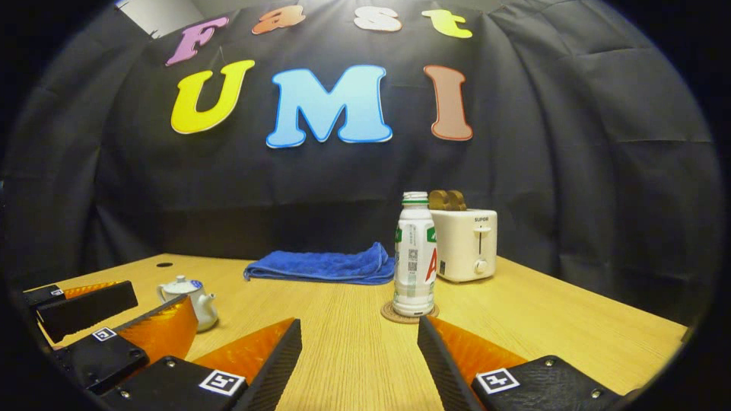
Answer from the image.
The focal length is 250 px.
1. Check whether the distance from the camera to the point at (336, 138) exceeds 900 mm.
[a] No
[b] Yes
a
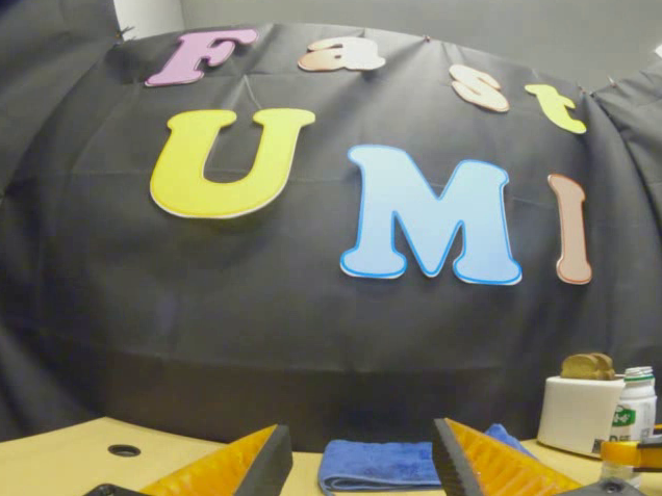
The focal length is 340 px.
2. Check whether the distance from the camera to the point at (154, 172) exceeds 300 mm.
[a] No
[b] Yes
b
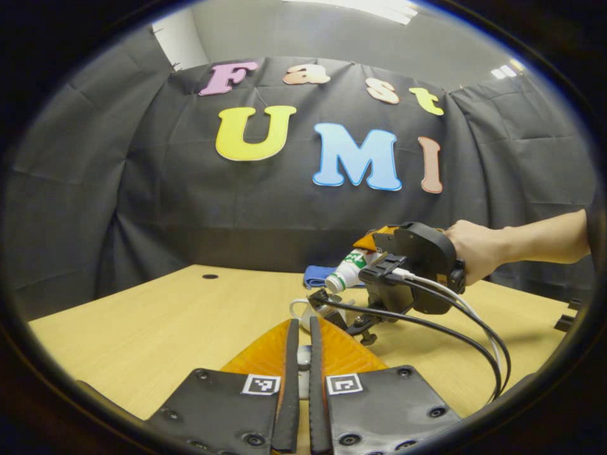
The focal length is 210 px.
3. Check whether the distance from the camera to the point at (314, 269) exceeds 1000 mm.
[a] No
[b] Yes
a
